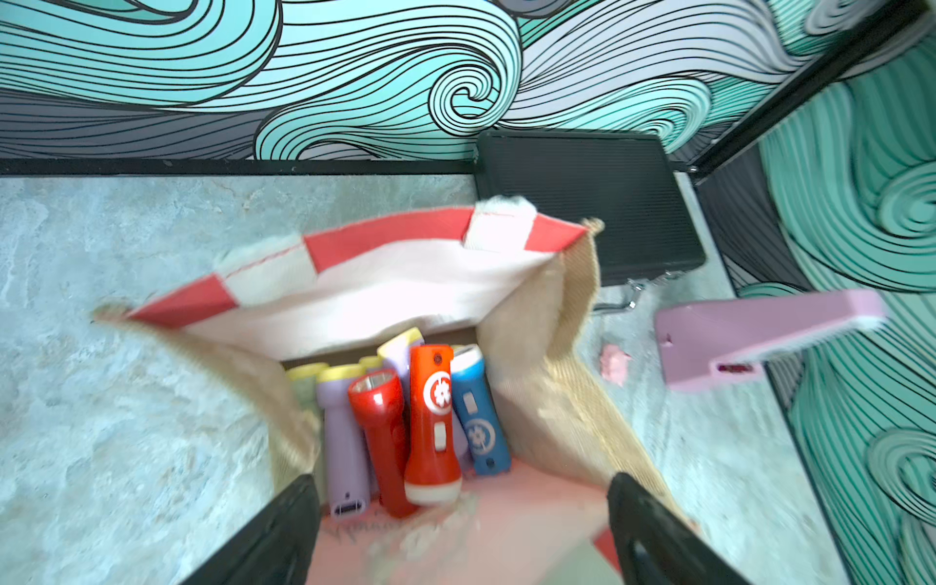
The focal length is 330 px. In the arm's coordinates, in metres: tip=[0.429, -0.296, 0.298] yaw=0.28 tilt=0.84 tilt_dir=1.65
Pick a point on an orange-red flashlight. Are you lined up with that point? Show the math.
Orange-red flashlight: at (434, 424)
Where the gripper would land if it went straight down: (412, 446)
Error right in the picture ≈ 0.017 m
Error up in the picture ≈ 0.016 m
Picture right, in the arm's axes = (cos(yaw), sin(yaw)) = (cos(0.28), sin(0.28)) = (0.961, 0.276)
Picture up, in the arm's axes = (-sin(yaw), cos(yaw)) = (-0.276, 0.961)
Move = error right × picture right + error up × picture up = 0.017 × (0.961, 0.276) + 0.016 × (-0.276, 0.961) = (0.012, 0.020) m
Goal = tip + move = (0.429, -0.296) + (0.012, 0.020) = (0.441, -0.276) m
Length of the move = √(0.012² + 0.020²) = 0.023 m
Lined up (within 0.02 m)? 0.023 ≥ 0.02, so no
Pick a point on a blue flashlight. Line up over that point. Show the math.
Blue flashlight: at (478, 431)
Where the gripper would land if it went straight down: (412, 446)
Error right in the picture ≈ 0.065 m
Error up in the picture ≈ 0.010 m
Picture right, in the arm's axes = (cos(yaw), sin(yaw)) = (cos(0.28), sin(0.28)) = (0.961, 0.276)
Picture up, in the arm's axes = (-sin(yaw), cos(yaw)) = (-0.276, 0.961)
Move = error right × picture right + error up × picture up = 0.065 × (0.961, 0.276) + 0.010 × (-0.276, 0.961) = (0.060, 0.028) m
Goal = tip + move = (0.429, -0.296) + (0.060, 0.028) = (0.489, -0.268) m
Length of the move = √(0.060² + 0.028²) = 0.066 m
Lined up before moving (within 0.02 m)? 0.066 ≥ 0.02, so no
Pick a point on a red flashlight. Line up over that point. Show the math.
Red flashlight: at (380, 440)
Where the gripper would land if it went straight down: (412, 446)
Error right in the picture ≈ -0.026 m
Error up in the picture ≈ 0.003 m
Picture right, in the arm's axes = (cos(yaw), sin(yaw)) = (cos(0.28), sin(0.28)) = (0.961, 0.276)
Picture up, in the arm's axes = (-sin(yaw), cos(yaw)) = (-0.276, 0.961)
Move = error right × picture right + error up × picture up = -0.026 × (0.961, 0.276) + 0.003 × (-0.276, 0.961) = (-0.026, -0.004) m
Goal = tip + move = (0.429, -0.296) + (-0.026, -0.004) = (0.403, -0.300) m
Length of the move = √((-0.026)² + (-0.004)²) = 0.026 m
Lined up before moving (within 0.02 m)? 0.026 ≥ 0.02, so no
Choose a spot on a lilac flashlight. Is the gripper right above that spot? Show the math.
Lilac flashlight: at (342, 445)
Where the gripper would land if it went straight down: (412, 446)
Error right in the picture ≈ -0.059 m
Error up in the picture ≈ -0.001 m
Picture right, in the arm's axes = (cos(yaw), sin(yaw)) = (cos(0.28), sin(0.28)) = (0.961, 0.276)
Picture up, in the arm's axes = (-sin(yaw), cos(yaw)) = (-0.276, 0.961)
Move = error right × picture right + error up × picture up = -0.059 × (0.961, 0.276) + (-0.001) × (-0.276, 0.961) = (-0.056, -0.017) m
Goal = tip + move = (0.429, -0.296) + (-0.056, -0.017) = (0.373, -0.313) m
Length of the move = √((-0.056)² + (-0.017)²) = 0.059 m
Lined up (within 0.02 m)? 0.059 ≥ 0.02, so no
